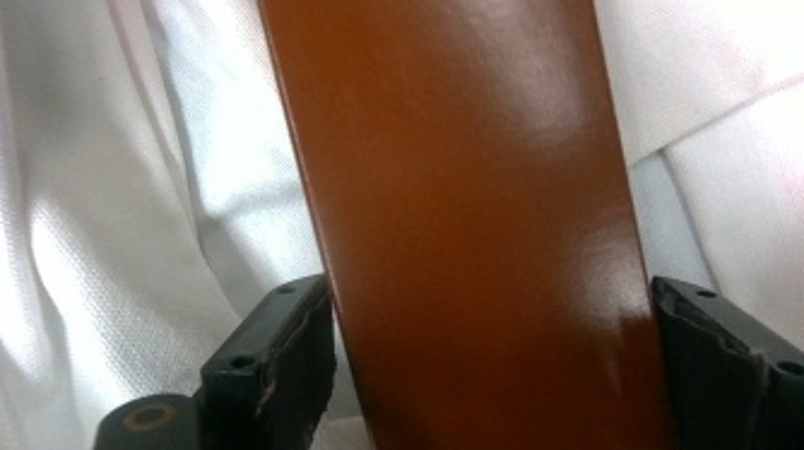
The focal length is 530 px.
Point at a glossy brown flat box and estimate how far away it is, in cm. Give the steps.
Position in the image: (468, 241)
Opposite edges: (335, 299), (635, 228)
Size in the image = sqrt((635 - 335)^2 + (299 - 228)^2) = 308 px
Actual size: about 5.1 cm
Distance from the camera = focal length * actual size / size in the image = 530 * 5.1 / 308 = 8.8 cm
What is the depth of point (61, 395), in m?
0.12
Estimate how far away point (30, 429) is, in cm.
12.3
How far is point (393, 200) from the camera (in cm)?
8.5
